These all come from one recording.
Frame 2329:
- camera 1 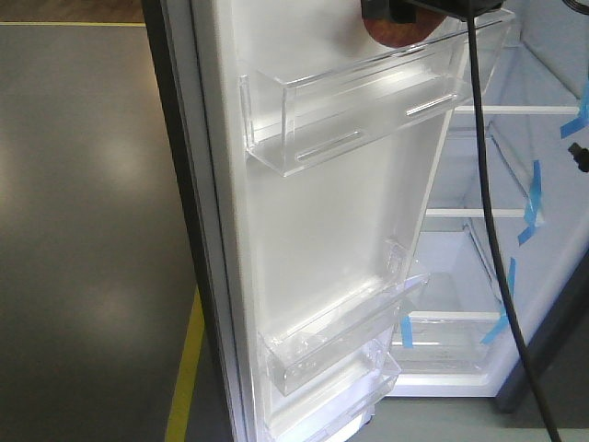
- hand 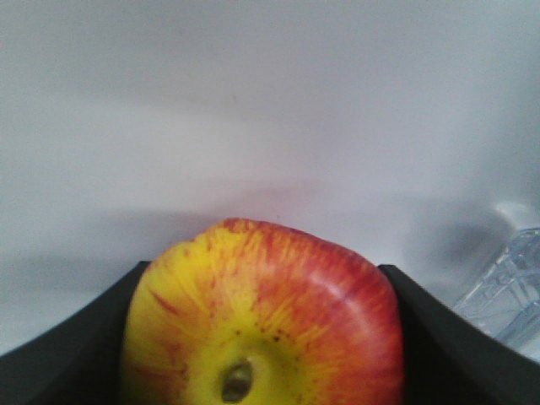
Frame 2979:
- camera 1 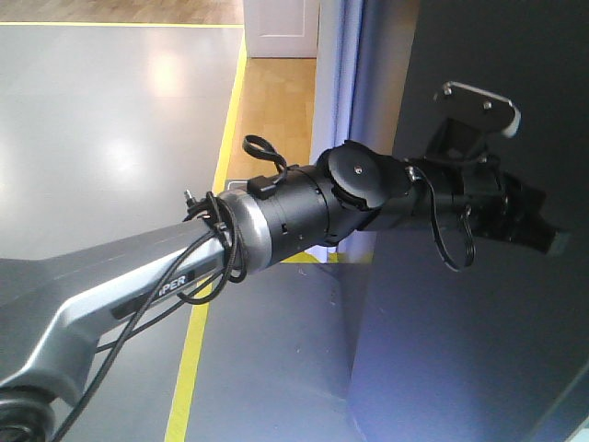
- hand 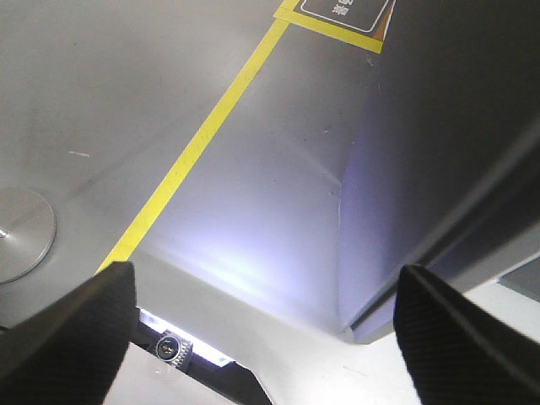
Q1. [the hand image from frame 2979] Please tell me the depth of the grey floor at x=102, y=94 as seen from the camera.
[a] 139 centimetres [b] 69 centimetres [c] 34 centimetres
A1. [a]

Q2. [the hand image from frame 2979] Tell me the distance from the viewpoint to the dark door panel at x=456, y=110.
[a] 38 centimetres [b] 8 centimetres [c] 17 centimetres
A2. [a]

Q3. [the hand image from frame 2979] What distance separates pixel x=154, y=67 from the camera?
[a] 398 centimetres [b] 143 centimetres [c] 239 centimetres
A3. [b]

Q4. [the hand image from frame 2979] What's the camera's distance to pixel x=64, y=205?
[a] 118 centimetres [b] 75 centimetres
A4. [a]

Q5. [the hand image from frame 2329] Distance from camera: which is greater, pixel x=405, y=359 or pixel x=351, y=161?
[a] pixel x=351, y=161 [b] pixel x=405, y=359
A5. [a]

